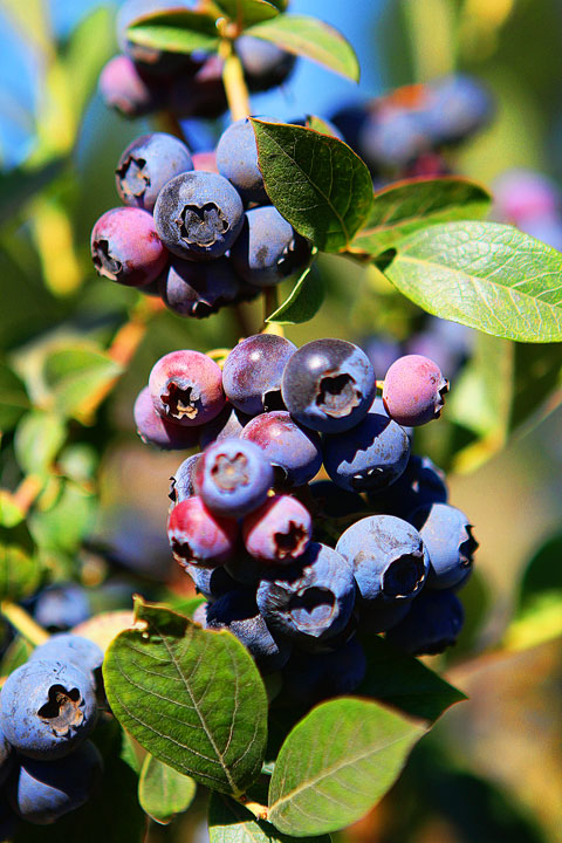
How far does the dark blue berry at pixel (x=328, y=385) lie from the point of view of this shot? Use meters. A rough figure will do. Just the number.
=> 0.18
Give the depth of the berry stem at pixel (x=234, y=82) relative to the camera. Use meters. A rough figure will do. Just the number.
=> 0.23
how far away is the blueberry cluster at pixel (x=300, y=520) from the dark blue berry at pixel (x=328, y=385)
Use meters. A rough figure will do. Just the number.
=> 0.02
At what distance from the camera does the spot at (x=500, y=349) appear? Use meters. A rough figure will do. Just the number.
=> 0.29
depth of the blueberry at pixel (x=308, y=596)
Use meters. A rough figure will do. Just the number.
=> 0.17
In three-dimensional space, how far apart are the berry stem at pixel (x=234, y=82) and the reddish purple berry at pixel (x=128, y=247)? Use meters. A rough figure will do. Just the number.
=> 0.05
